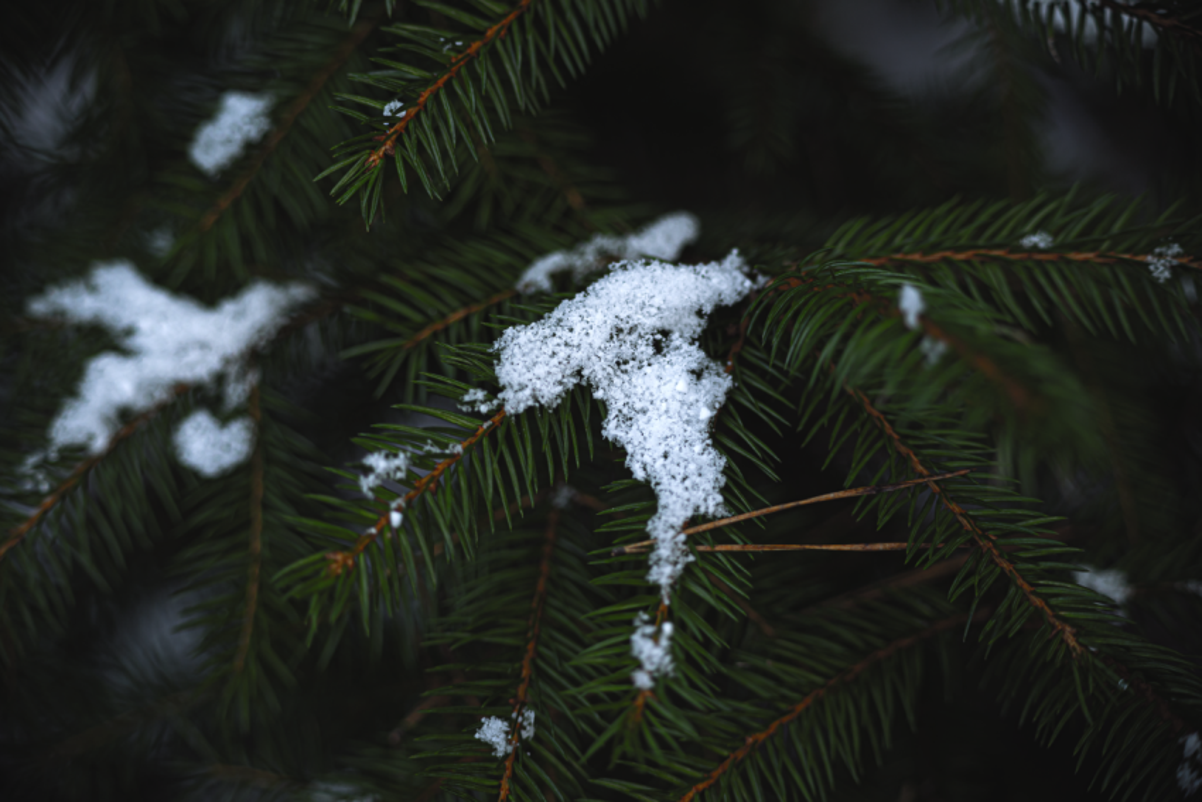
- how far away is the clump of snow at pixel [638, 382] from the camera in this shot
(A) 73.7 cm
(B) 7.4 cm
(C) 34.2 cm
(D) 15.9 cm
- (D) 15.9 cm
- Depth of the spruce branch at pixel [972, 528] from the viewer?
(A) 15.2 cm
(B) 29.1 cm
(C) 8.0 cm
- (A) 15.2 cm
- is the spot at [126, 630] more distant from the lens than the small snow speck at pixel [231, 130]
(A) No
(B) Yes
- (B) Yes
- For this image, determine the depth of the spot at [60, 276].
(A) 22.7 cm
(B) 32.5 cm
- (A) 22.7 cm
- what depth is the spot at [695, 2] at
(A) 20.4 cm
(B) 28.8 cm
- (B) 28.8 cm
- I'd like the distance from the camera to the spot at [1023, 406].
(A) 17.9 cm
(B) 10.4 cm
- (B) 10.4 cm
